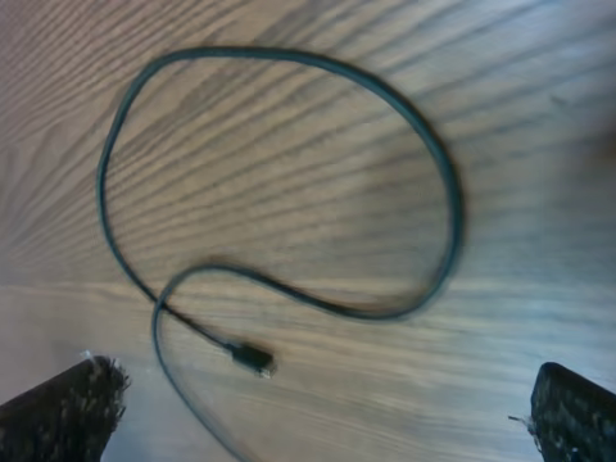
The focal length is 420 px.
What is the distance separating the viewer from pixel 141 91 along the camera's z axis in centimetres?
22.2

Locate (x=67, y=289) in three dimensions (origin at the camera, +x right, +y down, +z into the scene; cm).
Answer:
(-22.1, 5.4, 39.5)

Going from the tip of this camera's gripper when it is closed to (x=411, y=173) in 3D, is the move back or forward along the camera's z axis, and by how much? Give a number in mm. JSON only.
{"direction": "forward", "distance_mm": 58}

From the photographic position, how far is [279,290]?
0.22 metres

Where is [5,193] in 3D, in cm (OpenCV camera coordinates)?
(-26.9, -3.4, 38.5)

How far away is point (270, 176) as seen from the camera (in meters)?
0.19

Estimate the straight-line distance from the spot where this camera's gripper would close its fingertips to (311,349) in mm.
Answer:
136

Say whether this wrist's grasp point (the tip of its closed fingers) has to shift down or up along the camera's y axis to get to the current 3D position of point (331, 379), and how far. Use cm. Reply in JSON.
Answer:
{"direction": "down", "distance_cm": 4.7}

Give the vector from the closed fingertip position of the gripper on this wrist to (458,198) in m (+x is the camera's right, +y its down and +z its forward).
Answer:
(0.048, -0.046, 0.051)

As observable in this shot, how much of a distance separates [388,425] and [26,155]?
12.79 inches

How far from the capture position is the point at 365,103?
0.499ft

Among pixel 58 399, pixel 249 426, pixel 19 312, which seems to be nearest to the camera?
pixel 58 399

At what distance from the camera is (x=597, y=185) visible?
0.12 m

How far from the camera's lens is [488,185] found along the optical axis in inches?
5.43

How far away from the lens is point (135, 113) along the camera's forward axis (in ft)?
0.76

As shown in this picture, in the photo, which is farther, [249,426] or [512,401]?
[249,426]

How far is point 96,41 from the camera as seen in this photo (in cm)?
22.6

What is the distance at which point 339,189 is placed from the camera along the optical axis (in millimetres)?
174

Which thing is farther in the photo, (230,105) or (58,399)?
(230,105)

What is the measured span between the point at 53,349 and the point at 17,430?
1.678ft

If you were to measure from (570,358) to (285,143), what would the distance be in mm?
139

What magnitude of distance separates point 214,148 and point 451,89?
0.12 m

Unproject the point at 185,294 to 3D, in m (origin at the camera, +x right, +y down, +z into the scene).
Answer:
(-0.080, 0.042, 0.280)

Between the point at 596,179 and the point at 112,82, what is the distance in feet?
0.77

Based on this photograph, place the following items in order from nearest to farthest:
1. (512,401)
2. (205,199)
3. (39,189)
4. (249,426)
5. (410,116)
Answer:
(410,116)
(512,401)
(205,199)
(249,426)
(39,189)

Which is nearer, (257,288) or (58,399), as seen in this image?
(58,399)

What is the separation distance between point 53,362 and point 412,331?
1.659ft
